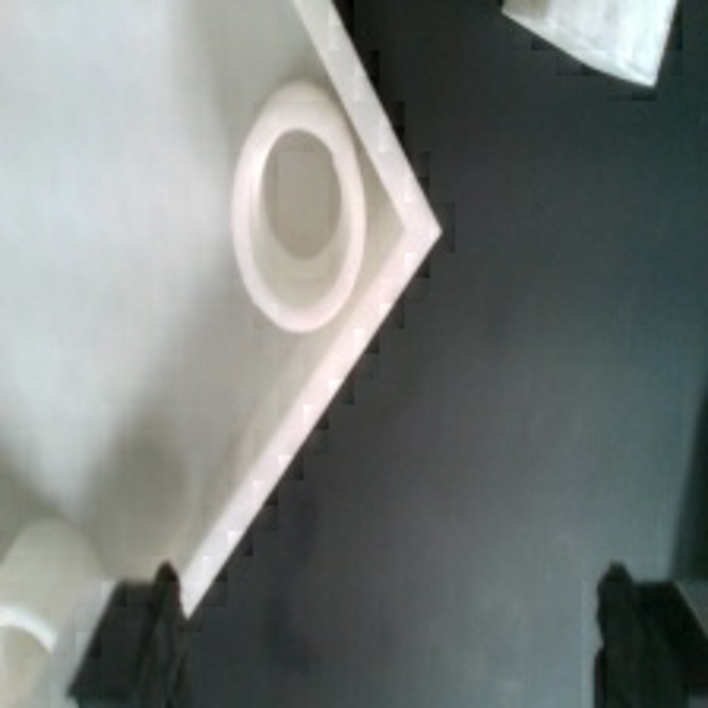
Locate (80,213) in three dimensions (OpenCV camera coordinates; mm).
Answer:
(-79, -22, 143)

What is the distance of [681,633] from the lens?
0.071 meters

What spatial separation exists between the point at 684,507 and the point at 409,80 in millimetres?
139

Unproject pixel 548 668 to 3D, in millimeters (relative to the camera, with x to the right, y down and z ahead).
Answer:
(75, 71, 199)

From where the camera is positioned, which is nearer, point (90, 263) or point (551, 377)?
point (90, 263)

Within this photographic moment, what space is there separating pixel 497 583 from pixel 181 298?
0.126m

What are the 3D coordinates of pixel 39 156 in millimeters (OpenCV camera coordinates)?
(-88, -30, 139)

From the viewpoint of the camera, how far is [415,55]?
0.146 m

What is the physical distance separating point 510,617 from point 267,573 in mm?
93

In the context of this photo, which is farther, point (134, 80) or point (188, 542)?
point (188, 542)

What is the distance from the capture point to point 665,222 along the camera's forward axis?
163 mm

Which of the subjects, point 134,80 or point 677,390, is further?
point 677,390

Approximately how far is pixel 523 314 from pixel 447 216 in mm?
33

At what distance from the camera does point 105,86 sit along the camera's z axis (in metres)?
0.136

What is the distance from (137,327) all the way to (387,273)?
0.250 ft

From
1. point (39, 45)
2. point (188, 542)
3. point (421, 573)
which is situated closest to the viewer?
point (39, 45)

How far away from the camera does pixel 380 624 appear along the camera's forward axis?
0.615 ft

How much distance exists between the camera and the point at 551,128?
0.154 meters

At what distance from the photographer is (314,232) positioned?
0.495ft

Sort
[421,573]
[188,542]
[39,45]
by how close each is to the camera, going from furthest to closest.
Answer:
[421,573] > [188,542] > [39,45]

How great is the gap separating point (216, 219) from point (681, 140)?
5.69 inches

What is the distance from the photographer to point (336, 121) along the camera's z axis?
132 mm

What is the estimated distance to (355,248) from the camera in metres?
0.134
